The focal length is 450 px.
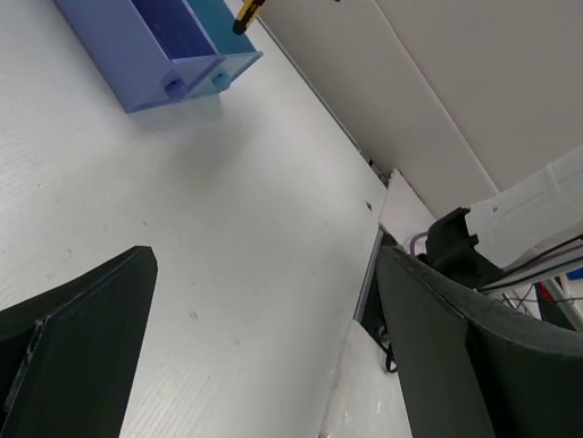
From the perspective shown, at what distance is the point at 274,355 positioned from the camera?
0.399 metres

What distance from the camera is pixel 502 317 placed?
0.084 m

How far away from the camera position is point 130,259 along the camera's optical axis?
0.126 metres

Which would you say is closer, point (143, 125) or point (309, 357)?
point (143, 125)

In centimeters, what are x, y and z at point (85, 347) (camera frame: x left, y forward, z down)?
(4.5, 9.7, 2.8)

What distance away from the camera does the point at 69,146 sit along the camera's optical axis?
0.333 m

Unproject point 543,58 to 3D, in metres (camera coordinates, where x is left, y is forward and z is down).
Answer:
(-0.373, 0.652, -0.237)

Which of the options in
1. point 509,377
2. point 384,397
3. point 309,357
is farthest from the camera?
point 384,397

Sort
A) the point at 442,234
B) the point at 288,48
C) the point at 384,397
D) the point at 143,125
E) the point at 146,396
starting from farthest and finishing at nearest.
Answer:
the point at 288,48 → the point at 442,234 → the point at 384,397 → the point at 143,125 → the point at 146,396

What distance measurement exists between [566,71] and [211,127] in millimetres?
536

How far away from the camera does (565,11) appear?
0.612 metres

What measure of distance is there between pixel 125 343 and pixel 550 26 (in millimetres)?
723

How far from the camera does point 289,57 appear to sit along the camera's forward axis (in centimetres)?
74.7

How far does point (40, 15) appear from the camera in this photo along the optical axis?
36.4 cm

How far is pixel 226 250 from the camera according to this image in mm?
411

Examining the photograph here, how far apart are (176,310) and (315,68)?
1.815ft

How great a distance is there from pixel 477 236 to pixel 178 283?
330 mm

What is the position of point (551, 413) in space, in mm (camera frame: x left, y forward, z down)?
(-33, 58, 25)

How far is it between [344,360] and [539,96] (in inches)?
20.27

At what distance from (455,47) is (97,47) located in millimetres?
534

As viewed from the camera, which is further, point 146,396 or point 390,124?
point 390,124

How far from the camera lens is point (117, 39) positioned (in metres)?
0.364
